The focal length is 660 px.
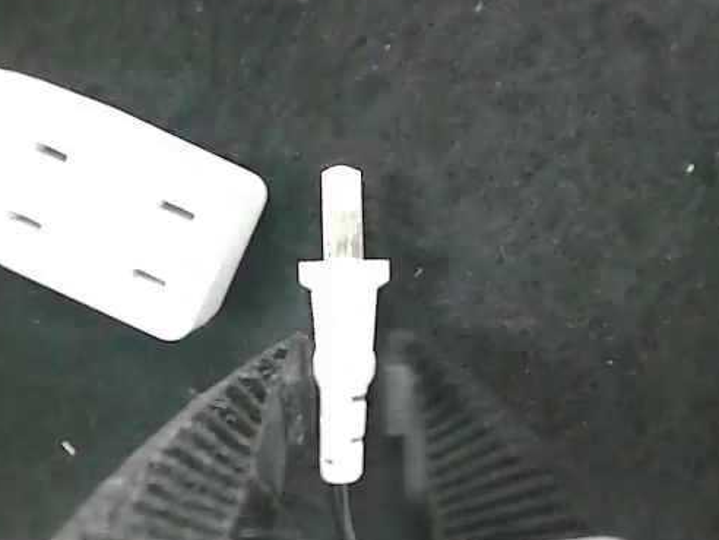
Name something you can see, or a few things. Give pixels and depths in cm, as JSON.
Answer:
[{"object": "outlet block", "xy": [94, 199], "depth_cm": 10.7}, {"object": "plug", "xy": [338, 354], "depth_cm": 11.5}]

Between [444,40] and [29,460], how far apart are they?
11.5 cm

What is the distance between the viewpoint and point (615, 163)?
12.2 cm

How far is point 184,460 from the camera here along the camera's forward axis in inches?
3.77

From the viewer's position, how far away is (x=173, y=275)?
108mm

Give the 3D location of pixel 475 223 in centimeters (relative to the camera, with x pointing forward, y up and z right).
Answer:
(12.5, 0.9, 2.2)

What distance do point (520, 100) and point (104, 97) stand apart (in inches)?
3.00

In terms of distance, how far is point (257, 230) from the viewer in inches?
4.97

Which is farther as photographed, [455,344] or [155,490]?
[455,344]

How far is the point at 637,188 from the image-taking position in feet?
0.402

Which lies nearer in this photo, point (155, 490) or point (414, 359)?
point (155, 490)

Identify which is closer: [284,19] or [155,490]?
[155,490]

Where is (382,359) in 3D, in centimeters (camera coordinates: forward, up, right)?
(12.4, -1.7, 0.4)

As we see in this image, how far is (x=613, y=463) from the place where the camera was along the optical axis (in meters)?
0.131

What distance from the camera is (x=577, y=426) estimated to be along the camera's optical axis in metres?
0.130

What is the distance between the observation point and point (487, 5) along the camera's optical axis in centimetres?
11.8

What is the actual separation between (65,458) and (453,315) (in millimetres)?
83
